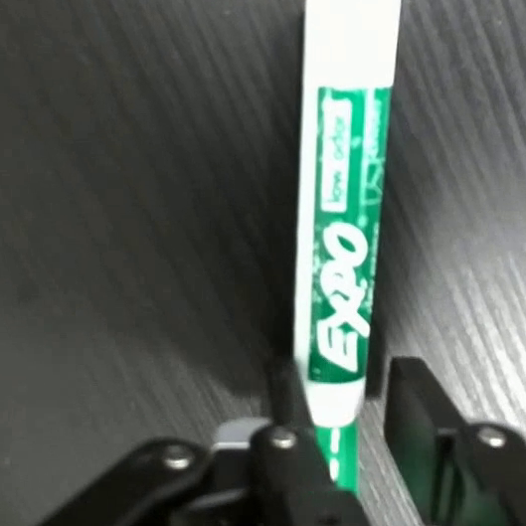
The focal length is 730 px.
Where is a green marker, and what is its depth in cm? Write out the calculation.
Location: (346, 214)
Opposite edges: (296, 233), (378, 240)
Size in the image = √((378 − 296)² + (240 − 233)²) = 82 px
Real size ≈ 1.7 cm
Distance from the camera = focal length × real size ÷ size in the image = 730 × 1.7 ÷ 82 = 15.1 cm
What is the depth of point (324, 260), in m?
0.151
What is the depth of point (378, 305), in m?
0.171
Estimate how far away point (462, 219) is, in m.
0.164
